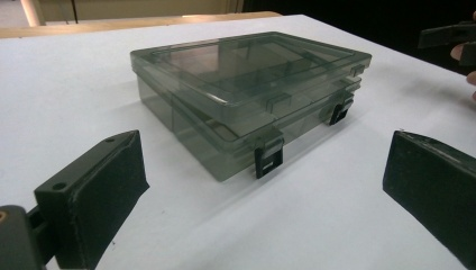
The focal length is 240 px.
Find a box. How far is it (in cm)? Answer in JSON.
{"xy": [283, 92], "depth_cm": 17.5}
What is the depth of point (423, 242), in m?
0.171
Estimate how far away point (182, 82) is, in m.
0.171
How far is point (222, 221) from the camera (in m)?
0.157
